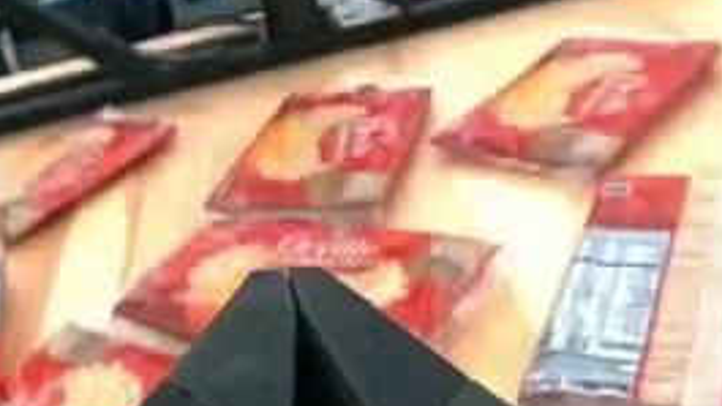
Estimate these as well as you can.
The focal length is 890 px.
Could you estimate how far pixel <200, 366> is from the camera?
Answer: 0.076 meters
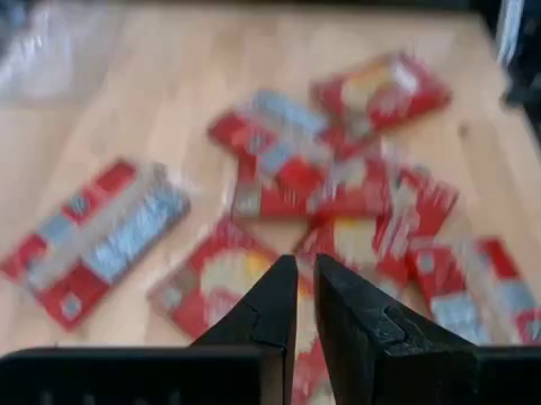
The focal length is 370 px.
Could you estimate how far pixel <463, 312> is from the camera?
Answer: 0.306 meters
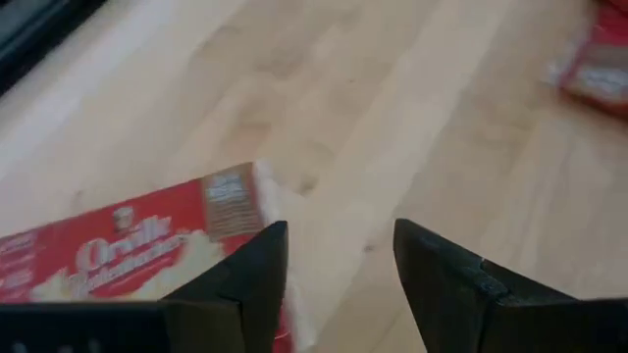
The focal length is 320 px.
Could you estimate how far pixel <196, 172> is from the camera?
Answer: 0.202 meters
